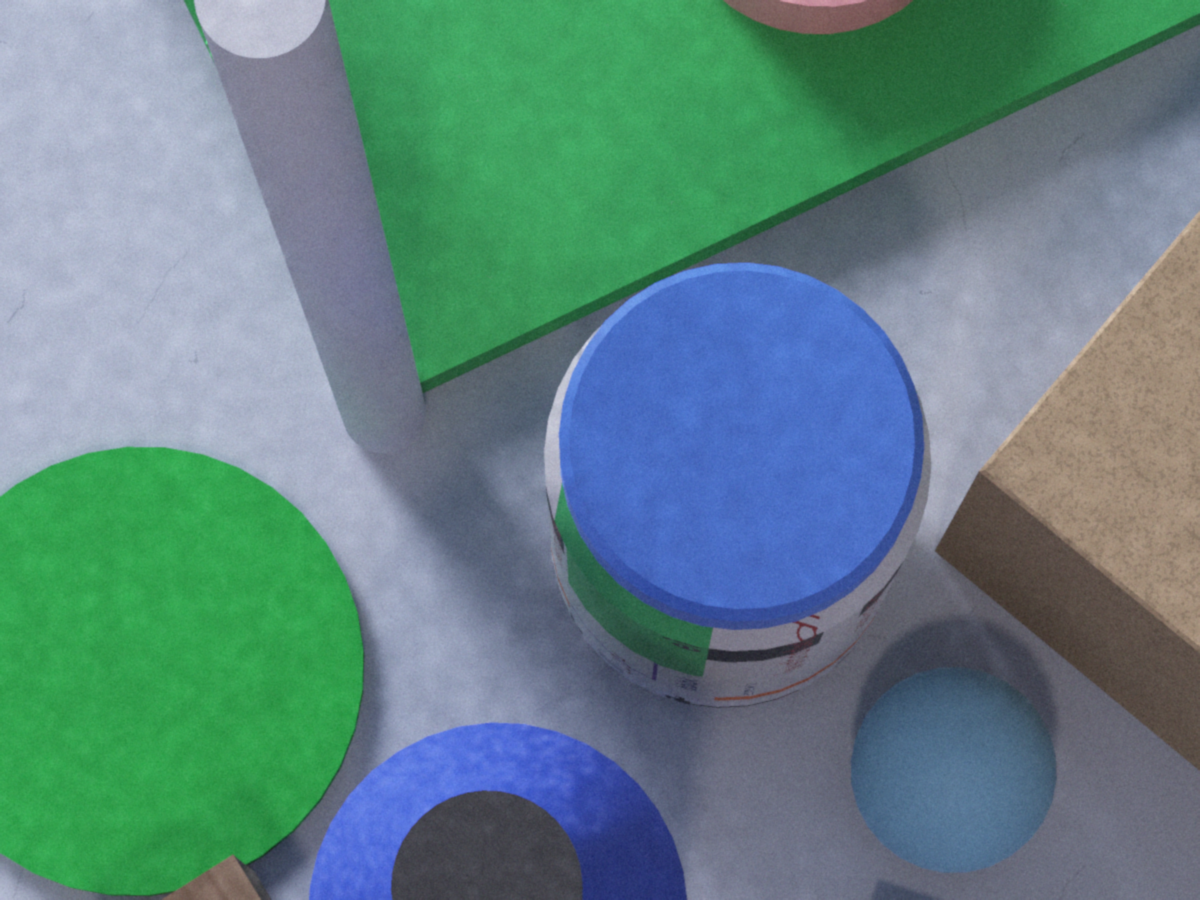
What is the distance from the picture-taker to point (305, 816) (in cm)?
74.5

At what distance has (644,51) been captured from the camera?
0.770 metres

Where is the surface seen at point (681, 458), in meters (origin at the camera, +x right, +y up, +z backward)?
(0.015, -0.002, -0.648)

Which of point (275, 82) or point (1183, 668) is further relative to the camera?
point (1183, 668)

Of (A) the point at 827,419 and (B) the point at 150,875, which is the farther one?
(B) the point at 150,875

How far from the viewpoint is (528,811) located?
54.8cm

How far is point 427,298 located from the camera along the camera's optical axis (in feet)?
2.490

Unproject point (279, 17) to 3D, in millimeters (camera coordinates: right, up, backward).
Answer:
(-45, 61, -488)

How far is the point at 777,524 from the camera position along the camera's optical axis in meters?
0.645

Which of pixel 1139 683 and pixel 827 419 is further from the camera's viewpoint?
pixel 1139 683

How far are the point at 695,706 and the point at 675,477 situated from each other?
11.7 cm

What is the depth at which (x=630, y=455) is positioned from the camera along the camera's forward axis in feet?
2.126

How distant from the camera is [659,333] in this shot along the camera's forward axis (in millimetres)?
653

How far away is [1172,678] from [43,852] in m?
0.241

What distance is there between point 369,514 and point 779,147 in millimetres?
121

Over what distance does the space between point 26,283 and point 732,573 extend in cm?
20.7

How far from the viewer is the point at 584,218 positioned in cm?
76.2
